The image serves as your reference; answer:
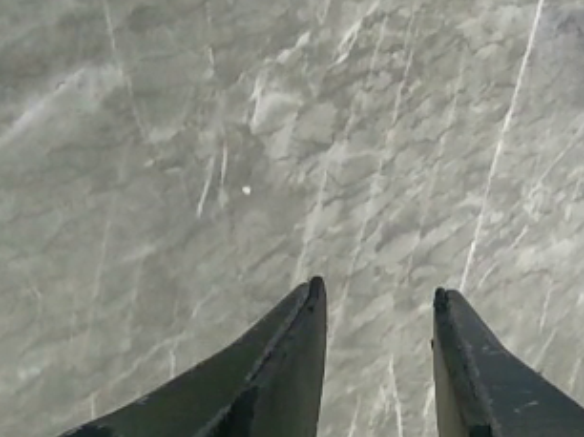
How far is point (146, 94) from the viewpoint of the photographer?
0.929 feet

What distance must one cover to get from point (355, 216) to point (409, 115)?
0.176 feet

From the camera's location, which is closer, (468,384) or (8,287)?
(468,384)

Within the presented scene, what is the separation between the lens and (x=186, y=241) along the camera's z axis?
0.306 meters

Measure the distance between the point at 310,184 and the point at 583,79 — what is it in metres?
0.185

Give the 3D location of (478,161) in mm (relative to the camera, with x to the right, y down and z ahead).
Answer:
(96, -30, 377)

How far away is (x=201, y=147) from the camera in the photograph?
29.9cm

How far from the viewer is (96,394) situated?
303 millimetres

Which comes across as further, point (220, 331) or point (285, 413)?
point (220, 331)

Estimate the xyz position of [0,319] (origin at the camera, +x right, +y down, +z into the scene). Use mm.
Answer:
(-100, 35, 278)

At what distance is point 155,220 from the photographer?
0.975 feet

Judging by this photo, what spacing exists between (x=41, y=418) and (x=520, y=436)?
0.831ft

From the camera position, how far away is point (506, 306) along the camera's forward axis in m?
0.418

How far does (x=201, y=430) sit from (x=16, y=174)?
20.9 cm

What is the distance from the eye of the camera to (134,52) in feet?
0.910

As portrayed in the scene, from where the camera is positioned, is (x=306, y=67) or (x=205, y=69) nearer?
(x=205, y=69)

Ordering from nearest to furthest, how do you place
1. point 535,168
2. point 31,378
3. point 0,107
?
point 0,107 < point 31,378 < point 535,168

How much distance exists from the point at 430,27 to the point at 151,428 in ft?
0.962

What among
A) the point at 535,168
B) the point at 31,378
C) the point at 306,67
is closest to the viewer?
the point at 31,378

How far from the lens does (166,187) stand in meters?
0.296

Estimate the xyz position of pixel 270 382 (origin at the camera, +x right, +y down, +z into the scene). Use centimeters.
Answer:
(-0.2, 2.1, 9.5)

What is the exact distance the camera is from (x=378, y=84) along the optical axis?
0.334 metres

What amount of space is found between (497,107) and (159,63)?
0.179m
